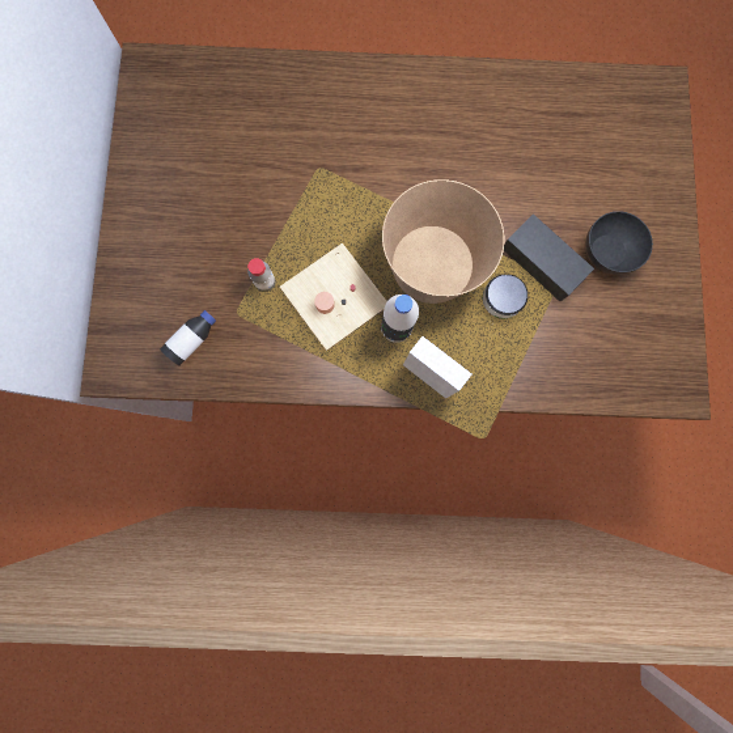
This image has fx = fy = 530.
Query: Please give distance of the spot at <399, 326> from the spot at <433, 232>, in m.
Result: 0.273
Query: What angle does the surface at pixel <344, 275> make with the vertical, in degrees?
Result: 90
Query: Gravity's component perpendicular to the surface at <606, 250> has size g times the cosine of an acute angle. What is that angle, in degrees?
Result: 0
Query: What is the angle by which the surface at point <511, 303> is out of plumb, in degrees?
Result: 90
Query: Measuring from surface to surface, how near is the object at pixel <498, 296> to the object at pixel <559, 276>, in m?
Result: 0.036
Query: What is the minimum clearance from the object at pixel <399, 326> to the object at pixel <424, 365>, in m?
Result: 0.028
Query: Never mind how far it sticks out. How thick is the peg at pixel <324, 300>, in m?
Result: 0.038
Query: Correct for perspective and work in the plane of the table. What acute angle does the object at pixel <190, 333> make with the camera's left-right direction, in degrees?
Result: 48
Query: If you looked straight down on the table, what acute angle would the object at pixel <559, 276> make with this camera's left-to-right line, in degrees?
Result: 45
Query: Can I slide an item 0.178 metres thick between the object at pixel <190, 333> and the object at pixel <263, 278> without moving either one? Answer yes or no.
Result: no
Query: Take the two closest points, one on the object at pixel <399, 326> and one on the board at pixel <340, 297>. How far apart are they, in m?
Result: 0.012
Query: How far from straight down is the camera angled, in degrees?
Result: 9
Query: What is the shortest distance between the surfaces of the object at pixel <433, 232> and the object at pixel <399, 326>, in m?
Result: 0.015
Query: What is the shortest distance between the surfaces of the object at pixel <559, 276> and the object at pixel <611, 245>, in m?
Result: 0.012
